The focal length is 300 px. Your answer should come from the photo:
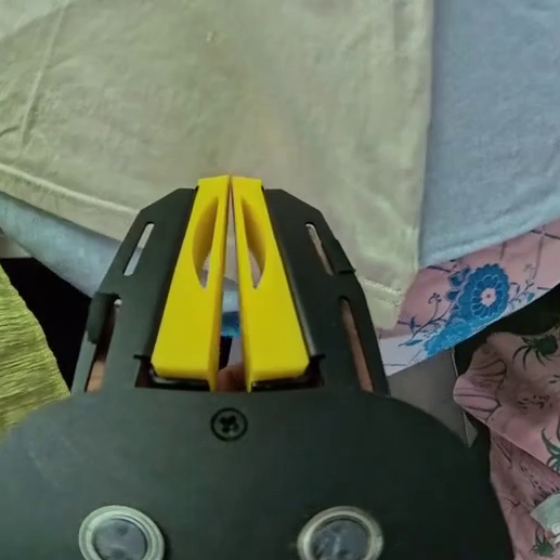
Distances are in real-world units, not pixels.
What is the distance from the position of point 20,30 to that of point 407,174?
46.6cm

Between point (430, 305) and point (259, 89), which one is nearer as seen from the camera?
point (259, 89)

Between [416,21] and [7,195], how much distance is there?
1.536 ft

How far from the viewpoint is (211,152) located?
22.7cm

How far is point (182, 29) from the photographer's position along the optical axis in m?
0.194

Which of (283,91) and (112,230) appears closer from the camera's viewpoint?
(283,91)

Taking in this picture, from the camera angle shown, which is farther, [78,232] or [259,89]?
[78,232]

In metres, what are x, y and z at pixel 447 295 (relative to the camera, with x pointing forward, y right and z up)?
(0.270, 0.159, -0.022)

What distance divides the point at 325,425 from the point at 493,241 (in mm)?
273

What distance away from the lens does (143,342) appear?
6.6cm

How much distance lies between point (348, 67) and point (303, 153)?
84mm

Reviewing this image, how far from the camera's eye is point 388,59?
201 millimetres

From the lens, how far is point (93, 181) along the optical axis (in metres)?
0.234

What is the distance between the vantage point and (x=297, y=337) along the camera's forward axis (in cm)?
7.3

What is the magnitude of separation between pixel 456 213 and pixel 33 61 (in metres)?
0.472

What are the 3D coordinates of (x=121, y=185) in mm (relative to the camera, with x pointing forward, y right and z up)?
(235, -141, 79)

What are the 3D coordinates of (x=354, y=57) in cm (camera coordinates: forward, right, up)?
(20.2, 6.9, 17.7)

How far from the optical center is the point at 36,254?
0.859 ft

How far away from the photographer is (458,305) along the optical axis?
0.274 m

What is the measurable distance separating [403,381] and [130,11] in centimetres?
180.8

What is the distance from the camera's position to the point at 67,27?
0.189 m
